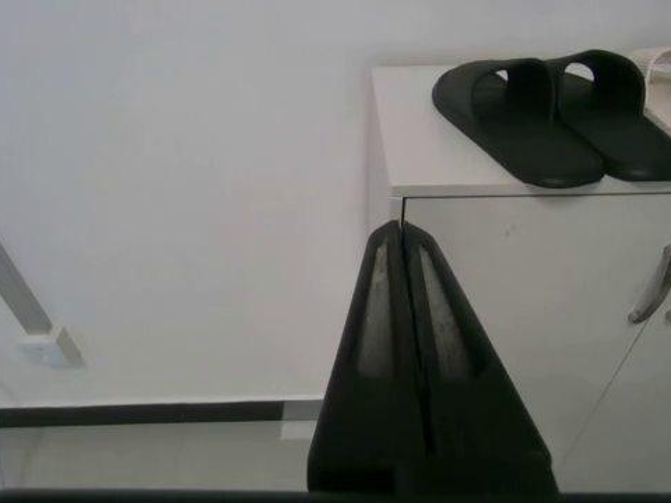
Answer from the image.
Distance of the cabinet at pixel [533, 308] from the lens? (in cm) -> 33.8 centimeters
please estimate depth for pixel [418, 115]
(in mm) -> 348 millimeters
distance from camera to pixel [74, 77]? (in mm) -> 468 millimeters
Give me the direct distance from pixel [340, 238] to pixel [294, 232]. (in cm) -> 5.9 centimeters
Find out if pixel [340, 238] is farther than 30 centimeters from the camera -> yes
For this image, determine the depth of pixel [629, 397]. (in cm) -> 42.2 centimeters
